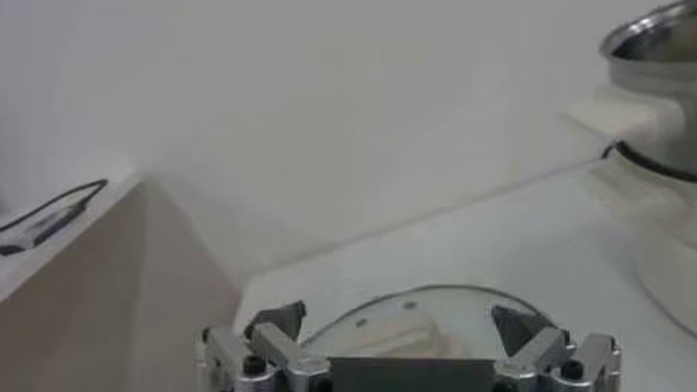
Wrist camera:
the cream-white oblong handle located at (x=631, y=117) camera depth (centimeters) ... 29.6
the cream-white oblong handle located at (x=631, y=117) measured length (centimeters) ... 7.4
